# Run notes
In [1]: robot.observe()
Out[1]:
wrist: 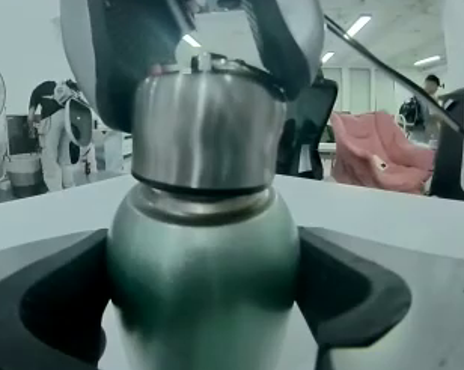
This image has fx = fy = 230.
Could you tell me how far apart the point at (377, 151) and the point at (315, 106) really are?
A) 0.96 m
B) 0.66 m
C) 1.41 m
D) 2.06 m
A)
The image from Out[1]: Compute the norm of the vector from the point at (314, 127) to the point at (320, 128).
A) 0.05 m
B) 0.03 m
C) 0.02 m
A)
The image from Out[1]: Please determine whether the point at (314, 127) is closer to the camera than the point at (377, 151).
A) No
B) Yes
B)
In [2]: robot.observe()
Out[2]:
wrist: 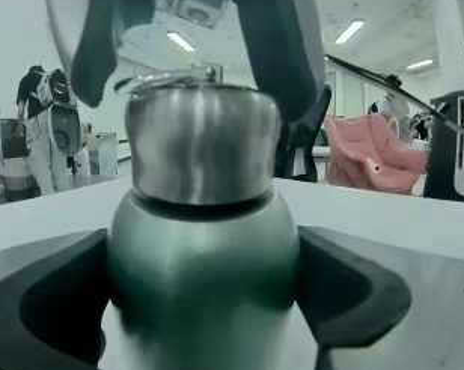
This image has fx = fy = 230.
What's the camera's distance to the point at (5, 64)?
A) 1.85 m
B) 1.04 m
A)
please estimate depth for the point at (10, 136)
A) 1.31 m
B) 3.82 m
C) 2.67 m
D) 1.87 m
D)
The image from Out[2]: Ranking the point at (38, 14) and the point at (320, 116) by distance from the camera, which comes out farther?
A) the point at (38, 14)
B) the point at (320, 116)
A)
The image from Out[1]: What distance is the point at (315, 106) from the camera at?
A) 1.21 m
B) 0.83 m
A)
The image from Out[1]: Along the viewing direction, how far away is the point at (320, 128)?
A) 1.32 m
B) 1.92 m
A)
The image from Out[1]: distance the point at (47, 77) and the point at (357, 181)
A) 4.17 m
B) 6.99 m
A)
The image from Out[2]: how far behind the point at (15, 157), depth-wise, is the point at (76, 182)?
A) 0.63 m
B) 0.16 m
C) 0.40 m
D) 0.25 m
A)
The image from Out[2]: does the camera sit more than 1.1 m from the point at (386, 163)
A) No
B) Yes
B)
